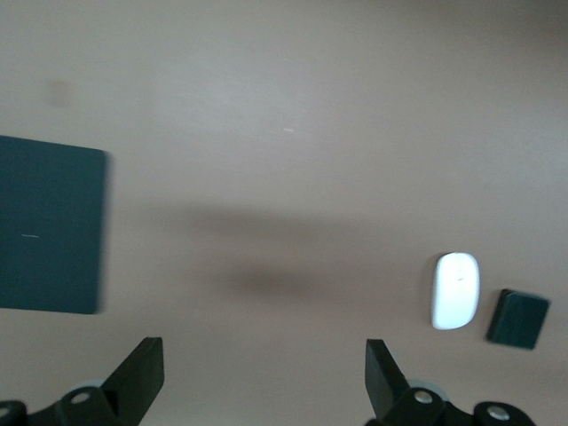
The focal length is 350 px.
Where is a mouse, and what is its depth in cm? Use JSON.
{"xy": [456, 279], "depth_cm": 45.7}
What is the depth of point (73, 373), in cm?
45.1
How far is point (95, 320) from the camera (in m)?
0.441
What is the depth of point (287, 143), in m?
0.428
